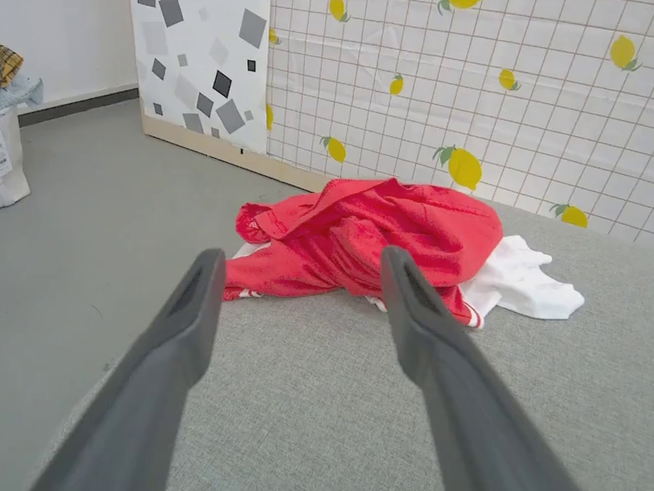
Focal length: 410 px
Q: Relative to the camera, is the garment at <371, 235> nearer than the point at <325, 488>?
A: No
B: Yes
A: A: No
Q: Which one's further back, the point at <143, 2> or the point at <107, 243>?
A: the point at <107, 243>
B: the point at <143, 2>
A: B: the point at <143, 2>
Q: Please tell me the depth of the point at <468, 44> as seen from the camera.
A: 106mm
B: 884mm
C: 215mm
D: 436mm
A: B: 884mm
